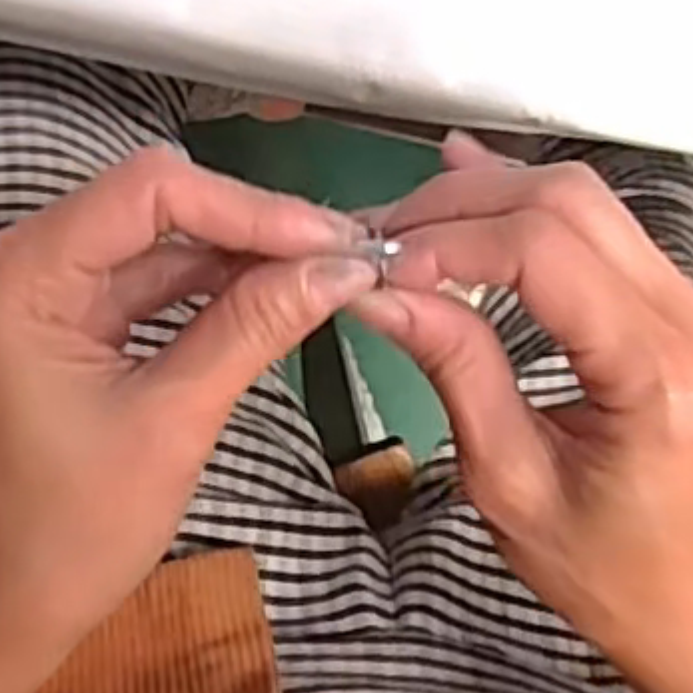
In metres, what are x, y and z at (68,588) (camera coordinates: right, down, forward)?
(-0.055, 0.047, 0.236)

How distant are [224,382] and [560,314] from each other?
2.81 inches

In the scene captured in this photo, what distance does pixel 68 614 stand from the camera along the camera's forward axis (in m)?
0.240

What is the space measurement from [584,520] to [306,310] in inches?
3.02

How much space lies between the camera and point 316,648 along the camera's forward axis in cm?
41.4

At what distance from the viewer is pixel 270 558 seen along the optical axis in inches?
17.40

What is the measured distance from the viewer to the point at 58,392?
230mm

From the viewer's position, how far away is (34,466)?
0.228 m

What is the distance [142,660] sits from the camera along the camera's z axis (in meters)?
0.400

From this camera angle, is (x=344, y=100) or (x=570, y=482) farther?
(x=344, y=100)

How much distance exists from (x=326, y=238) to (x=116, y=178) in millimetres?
45

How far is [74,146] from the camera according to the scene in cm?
48.0

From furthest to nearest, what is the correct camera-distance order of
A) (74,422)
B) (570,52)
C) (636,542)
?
(570,52)
(636,542)
(74,422)

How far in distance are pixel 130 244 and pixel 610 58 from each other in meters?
0.182

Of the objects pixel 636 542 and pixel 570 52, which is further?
pixel 570 52

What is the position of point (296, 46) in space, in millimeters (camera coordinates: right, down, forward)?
(-14, -87, 336)

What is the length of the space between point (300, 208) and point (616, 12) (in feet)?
0.518

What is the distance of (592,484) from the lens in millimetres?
262

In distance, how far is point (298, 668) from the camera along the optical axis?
40.4cm

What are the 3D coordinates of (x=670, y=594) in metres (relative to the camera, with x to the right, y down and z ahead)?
(0.070, 0.053, 0.275)

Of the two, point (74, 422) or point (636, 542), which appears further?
point (636, 542)

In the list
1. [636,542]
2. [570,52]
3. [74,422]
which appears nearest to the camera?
[74,422]

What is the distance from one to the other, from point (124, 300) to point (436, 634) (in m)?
0.204
